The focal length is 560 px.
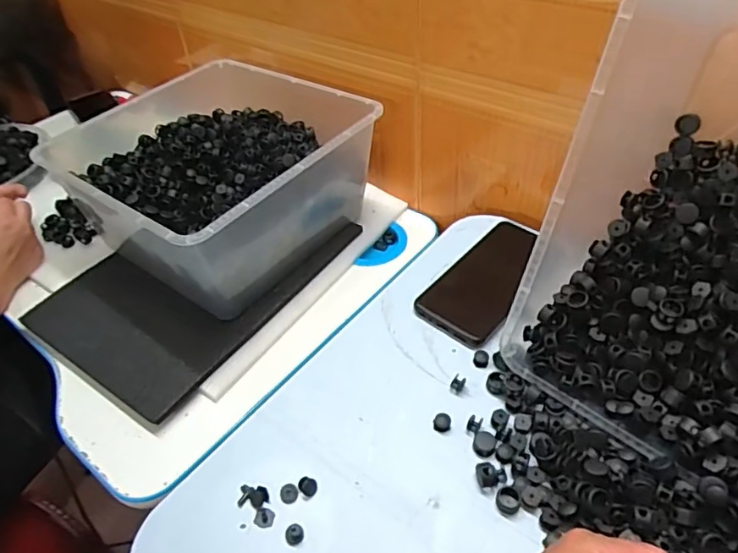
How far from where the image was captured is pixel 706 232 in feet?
1.466

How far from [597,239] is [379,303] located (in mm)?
205

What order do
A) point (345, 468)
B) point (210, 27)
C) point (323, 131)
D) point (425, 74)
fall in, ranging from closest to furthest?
point (345, 468) → point (425, 74) → point (323, 131) → point (210, 27)

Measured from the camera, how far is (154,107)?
3.355ft

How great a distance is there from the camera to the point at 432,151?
27.34 inches

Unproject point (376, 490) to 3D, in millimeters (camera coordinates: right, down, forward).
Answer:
(5, 160, 417)

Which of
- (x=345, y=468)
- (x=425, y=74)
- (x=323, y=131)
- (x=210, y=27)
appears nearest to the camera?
(x=345, y=468)

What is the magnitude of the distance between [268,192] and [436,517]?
327mm

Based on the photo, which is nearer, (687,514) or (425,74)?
(687,514)

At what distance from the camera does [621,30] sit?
1.122 feet

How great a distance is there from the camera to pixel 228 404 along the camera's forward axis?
0.561 m

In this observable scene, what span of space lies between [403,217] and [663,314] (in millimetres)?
385

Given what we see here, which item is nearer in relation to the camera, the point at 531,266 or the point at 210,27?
the point at 531,266

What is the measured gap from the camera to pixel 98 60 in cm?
126.2

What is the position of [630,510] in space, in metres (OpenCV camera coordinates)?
(0.174, 0.156, 0.378)

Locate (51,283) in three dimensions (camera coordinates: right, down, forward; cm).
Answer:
(-38.7, 0.9, 67.0)

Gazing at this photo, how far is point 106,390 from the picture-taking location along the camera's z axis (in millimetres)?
554

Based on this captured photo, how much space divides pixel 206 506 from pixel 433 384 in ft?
0.675

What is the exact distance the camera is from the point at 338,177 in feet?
2.134

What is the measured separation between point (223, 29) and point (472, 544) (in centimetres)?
83.1

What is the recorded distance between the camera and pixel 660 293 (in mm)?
448

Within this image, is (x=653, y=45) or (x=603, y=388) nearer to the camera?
(x=653, y=45)

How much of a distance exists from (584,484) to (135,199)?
0.534 meters
